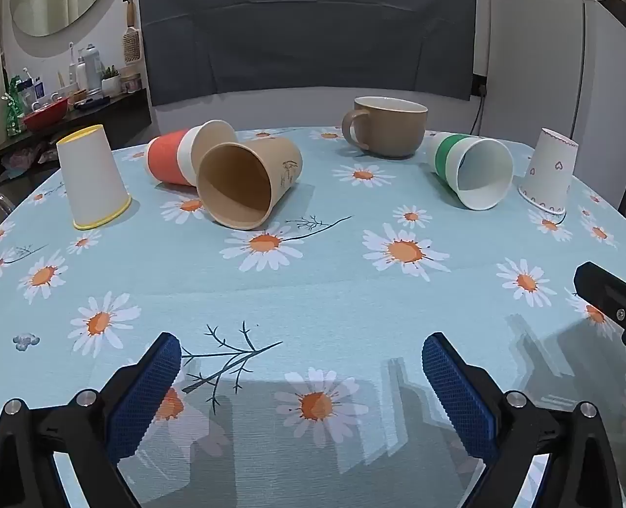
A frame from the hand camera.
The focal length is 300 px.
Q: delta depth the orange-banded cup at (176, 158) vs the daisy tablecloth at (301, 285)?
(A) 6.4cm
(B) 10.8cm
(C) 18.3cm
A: A
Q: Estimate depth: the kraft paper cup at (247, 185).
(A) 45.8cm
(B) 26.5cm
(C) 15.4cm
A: B
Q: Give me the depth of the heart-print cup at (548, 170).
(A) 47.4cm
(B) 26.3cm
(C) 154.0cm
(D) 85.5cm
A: B
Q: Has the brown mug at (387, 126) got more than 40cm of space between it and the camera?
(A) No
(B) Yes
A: A
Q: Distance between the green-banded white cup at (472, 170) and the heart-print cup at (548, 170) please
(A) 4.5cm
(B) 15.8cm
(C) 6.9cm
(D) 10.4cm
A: D
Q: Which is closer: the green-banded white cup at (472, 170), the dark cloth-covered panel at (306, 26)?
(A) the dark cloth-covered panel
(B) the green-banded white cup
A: B
